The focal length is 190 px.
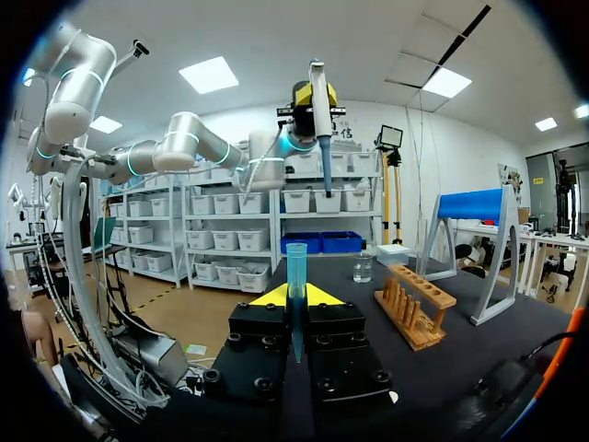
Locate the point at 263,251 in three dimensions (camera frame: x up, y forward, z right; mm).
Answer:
(-403, 2079, -380)

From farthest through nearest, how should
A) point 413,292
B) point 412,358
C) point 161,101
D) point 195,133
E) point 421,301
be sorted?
point 161,101 > point 195,133 > point 413,292 > point 421,301 > point 412,358

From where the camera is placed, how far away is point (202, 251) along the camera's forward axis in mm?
2089

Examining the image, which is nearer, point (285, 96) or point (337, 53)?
point (337, 53)

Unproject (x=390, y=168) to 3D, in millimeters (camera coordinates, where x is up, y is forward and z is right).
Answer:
(652, 2438, 1283)

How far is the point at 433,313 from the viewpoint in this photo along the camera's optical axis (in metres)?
0.305

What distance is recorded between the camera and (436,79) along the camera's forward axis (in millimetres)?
1538

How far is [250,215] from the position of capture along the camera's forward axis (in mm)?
2053

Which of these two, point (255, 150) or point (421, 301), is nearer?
point (421, 301)

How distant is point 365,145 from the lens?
2492mm

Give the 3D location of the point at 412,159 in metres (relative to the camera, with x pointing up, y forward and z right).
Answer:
(0.818, 2.444, 1.696)

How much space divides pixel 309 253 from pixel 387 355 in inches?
69.03

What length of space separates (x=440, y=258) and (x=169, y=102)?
4.680 m

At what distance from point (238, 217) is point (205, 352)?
1.430 meters

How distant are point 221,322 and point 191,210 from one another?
1.589 m

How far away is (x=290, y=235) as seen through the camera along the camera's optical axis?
241.7cm

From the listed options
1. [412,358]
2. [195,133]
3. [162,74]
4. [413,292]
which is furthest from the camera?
[162,74]

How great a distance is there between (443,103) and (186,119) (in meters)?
3.430

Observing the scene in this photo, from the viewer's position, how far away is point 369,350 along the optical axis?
0.063 meters

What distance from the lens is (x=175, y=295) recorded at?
74.09 inches

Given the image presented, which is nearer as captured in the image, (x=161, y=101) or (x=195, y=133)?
(x=195, y=133)

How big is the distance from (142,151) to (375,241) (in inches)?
98.47

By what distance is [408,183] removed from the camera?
2.450m
